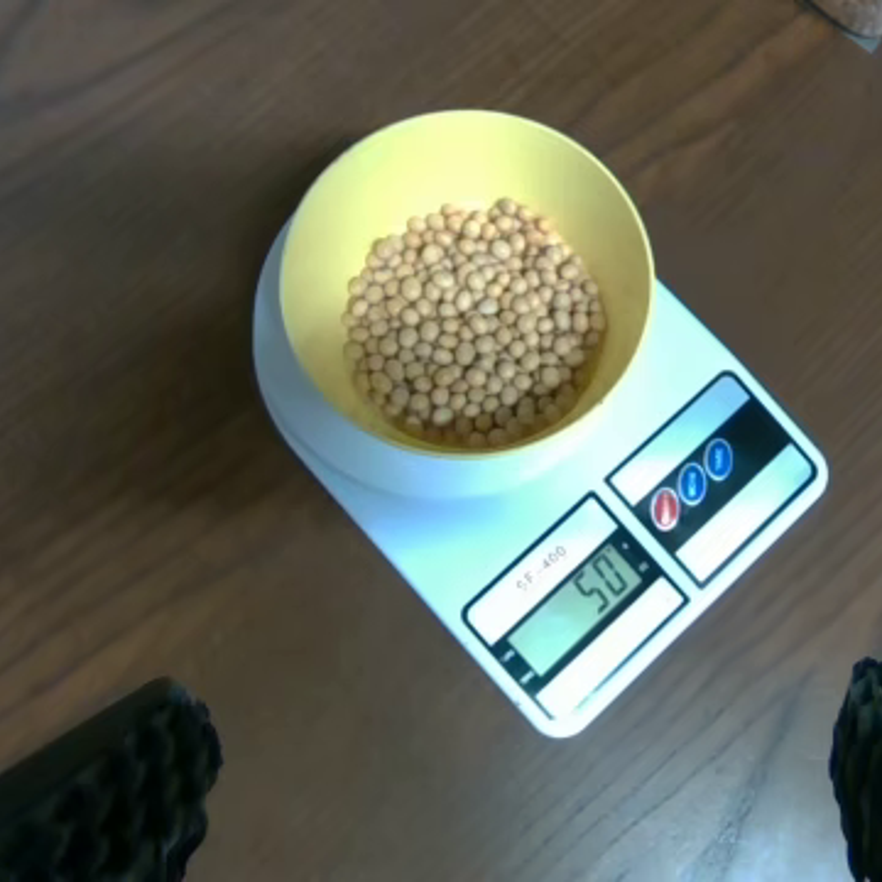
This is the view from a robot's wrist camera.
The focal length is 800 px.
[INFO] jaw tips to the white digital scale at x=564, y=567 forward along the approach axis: 0.174 m
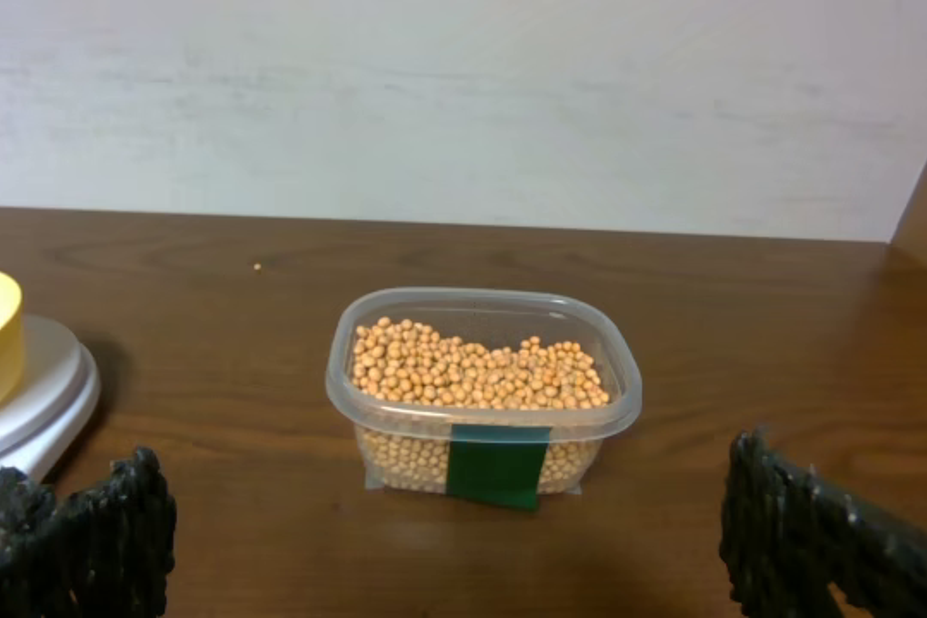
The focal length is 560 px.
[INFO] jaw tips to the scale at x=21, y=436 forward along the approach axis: 0.153 m
